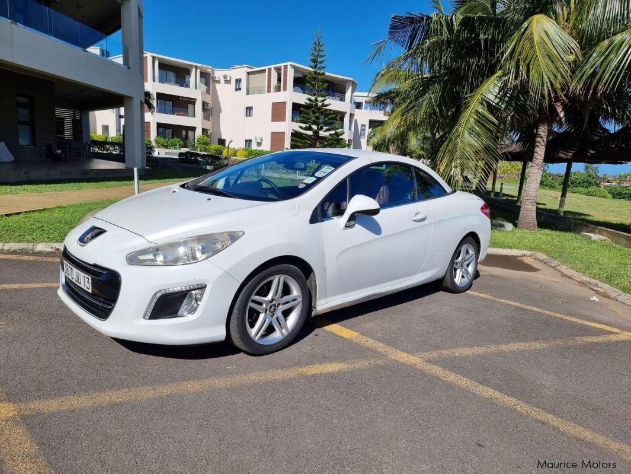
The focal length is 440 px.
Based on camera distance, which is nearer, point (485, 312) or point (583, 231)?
point (485, 312)

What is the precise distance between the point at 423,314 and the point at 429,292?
0.82 metres

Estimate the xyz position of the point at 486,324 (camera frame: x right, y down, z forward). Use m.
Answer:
(1.70, 0.87, 4.37)

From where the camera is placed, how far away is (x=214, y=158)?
31.7 metres

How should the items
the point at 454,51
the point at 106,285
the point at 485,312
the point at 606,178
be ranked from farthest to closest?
the point at 606,178, the point at 454,51, the point at 485,312, the point at 106,285

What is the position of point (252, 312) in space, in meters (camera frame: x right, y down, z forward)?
(-0.48, 0.58, 3.35)

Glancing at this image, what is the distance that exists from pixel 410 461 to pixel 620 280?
5.47 metres

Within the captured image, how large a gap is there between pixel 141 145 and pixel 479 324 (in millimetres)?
18912

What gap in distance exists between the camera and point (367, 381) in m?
3.11

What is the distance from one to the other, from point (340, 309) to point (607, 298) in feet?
12.3

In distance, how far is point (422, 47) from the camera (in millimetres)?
10490

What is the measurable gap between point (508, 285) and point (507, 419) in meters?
3.45

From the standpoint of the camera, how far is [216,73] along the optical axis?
5285 cm

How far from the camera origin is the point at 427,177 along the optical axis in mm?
4901

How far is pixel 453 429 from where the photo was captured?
8.64ft

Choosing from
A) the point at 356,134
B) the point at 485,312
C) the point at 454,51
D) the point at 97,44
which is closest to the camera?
the point at 485,312

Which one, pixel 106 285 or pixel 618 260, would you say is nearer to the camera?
pixel 106 285

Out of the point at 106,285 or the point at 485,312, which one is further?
the point at 485,312

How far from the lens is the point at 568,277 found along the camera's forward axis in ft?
21.8

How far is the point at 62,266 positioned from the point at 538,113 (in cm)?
1027

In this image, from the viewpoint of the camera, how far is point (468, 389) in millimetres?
3099

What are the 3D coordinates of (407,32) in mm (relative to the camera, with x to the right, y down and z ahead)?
(2253, -4967, 10717)

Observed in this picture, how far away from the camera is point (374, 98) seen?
17686 millimetres
